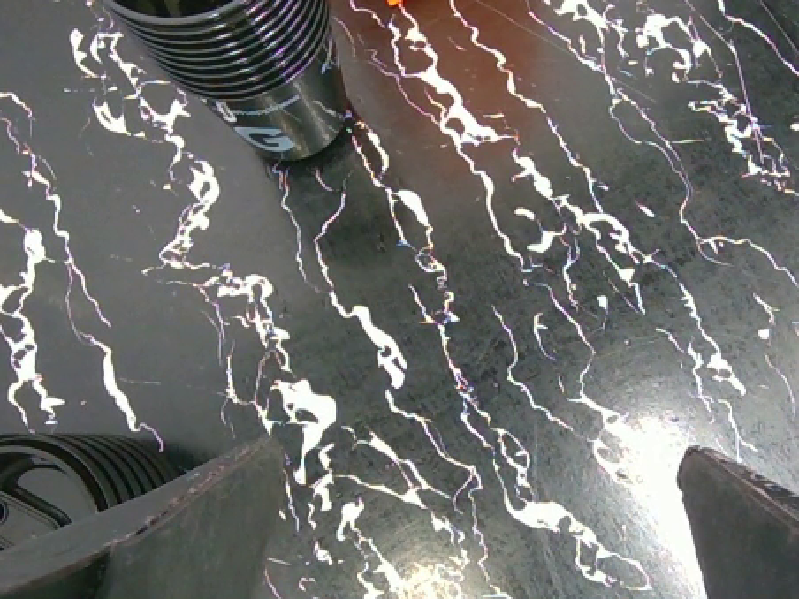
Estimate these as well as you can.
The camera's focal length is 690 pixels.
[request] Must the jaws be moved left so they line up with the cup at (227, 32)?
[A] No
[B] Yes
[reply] B
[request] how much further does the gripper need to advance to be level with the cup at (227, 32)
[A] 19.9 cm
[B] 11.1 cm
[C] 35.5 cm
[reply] A
